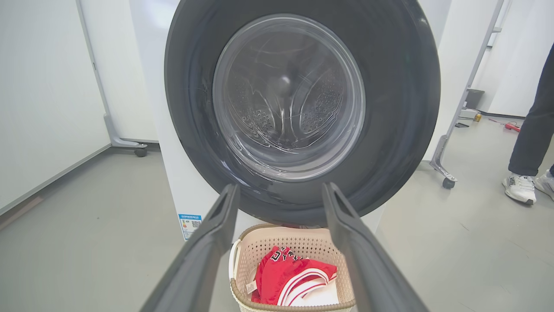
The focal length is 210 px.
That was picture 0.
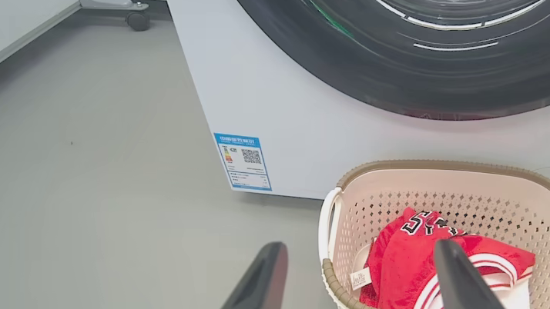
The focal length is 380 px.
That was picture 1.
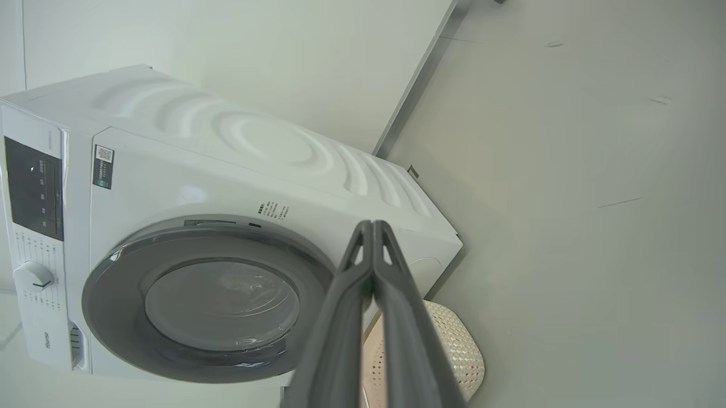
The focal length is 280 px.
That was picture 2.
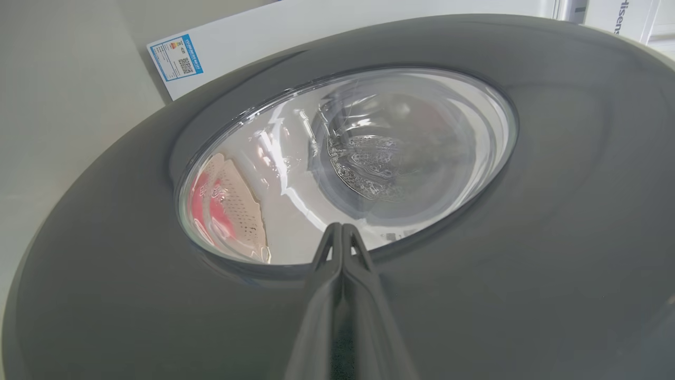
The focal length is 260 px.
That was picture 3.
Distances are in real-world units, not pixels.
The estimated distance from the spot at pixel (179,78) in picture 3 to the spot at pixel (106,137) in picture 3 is 16.0 centimeters.
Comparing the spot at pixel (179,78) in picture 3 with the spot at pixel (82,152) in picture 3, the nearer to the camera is the spot at pixel (82,152) in picture 3.
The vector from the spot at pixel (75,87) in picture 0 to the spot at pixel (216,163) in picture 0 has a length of 79.4 centimeters.
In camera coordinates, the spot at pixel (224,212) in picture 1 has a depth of 58.2 centimeters.
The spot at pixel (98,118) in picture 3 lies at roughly 41.9 centimeters from the camera.
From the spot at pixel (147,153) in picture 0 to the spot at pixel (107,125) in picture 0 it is 21.0 centimeters.
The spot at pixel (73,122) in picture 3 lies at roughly 38.9 centimeters from the camera.
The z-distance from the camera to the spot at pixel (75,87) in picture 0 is 78.0 centimeters.
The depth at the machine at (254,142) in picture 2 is 55.3 centimeters.
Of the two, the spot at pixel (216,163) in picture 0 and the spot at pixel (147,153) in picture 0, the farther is the spot at pixel (147,153) in picture 0.
